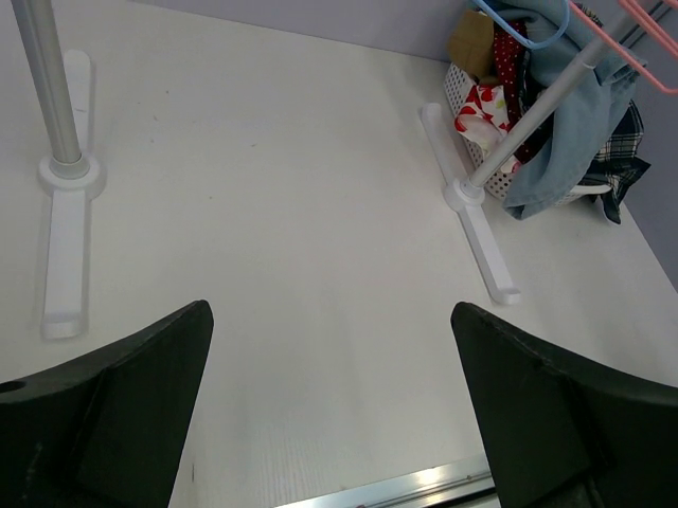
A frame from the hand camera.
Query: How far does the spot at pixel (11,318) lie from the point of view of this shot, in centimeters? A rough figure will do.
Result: 37 centimeters
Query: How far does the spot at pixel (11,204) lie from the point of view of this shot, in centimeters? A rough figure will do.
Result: 42 centimeters
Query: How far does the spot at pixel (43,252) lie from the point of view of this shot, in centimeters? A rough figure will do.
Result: 41 centimeters
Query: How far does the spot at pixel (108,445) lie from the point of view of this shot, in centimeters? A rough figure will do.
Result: 8 centimeters
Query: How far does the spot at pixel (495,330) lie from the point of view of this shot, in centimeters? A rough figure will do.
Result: 11 centimeters
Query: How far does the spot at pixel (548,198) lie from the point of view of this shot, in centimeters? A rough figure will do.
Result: 56 centimeters
